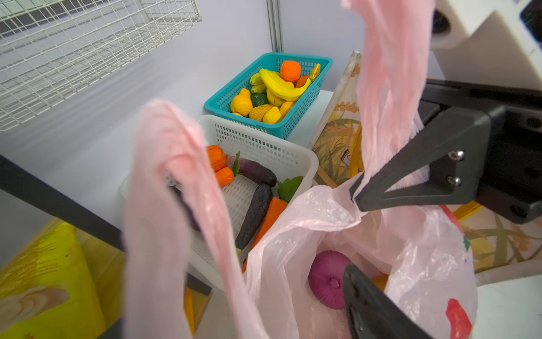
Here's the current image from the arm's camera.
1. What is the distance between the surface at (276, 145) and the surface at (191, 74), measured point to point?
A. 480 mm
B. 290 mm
B
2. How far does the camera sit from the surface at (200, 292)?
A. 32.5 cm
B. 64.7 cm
A
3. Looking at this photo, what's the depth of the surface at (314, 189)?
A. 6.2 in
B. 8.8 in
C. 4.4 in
A
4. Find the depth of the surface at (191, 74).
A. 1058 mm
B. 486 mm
B
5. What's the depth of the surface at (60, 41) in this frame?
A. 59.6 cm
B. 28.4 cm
B
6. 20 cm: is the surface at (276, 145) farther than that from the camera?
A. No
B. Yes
B
